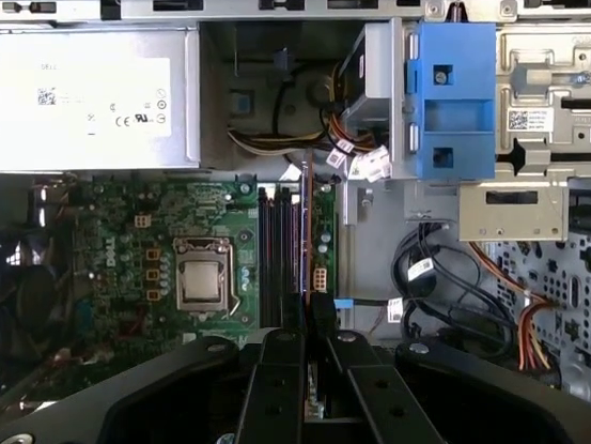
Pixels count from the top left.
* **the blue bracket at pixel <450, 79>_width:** 4.1 centimeters
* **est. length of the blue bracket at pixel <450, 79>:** 8.2 centimeters
